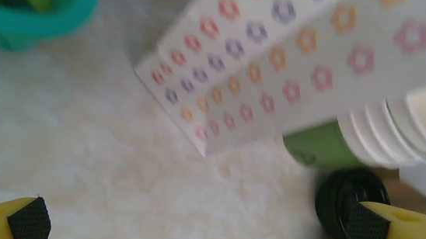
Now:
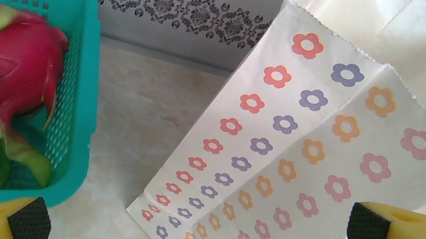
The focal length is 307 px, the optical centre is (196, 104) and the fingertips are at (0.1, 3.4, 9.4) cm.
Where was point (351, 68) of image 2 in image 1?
out of view
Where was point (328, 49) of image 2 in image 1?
out of view
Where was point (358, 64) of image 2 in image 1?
out of view
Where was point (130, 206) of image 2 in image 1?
[139, 67]
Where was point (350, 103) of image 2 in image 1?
out of view
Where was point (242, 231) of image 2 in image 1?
[265, 95]
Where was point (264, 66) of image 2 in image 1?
out of view
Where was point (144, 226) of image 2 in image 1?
[152, 90]
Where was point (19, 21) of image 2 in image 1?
out of view
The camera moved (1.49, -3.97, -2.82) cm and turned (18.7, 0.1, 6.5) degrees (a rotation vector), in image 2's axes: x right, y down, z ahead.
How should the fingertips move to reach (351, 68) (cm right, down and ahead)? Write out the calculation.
Match in image 1: out of view, so can't triangulate
Estimated depth ≈ 13.7 cm
Right of the camera = (x - centre x) · depth / focal length = (351 - 196) · 13.7 / 307 = 6.9 cm
Down from the camera = (y - centre y) · depth / focal length = (68 - 104) · 13.7 / 307 = -1.6 cm
From the fingertips = (right, down, depth) - fingertips = (6.9, -1.6, 13.7) - (0.1, 3.4, 9.4) = (6.8, -5.0, 4.3) cm
Between the fingers? no
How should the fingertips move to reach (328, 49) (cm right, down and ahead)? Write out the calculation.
Match in image 1: out of view, so can't triangulate
Estimated depth ≈ 13.5 cm
Right of the camera = (x - centre x) · depth / focal length = (328 - 196) · 13.5 / 307 = 5.8 cm
Down from the camera = (y - centre y) · depth / focal length = (49 - 104) · 13.5 / 307 = -2.4 cm
From the fingertips = (right, down, depth) - fingertips = (5.8, -2.4, 13.5) - (0.1, 3.4, 9.4) = (5.7, -5.8, 4.1) cm
Between the fingers? no
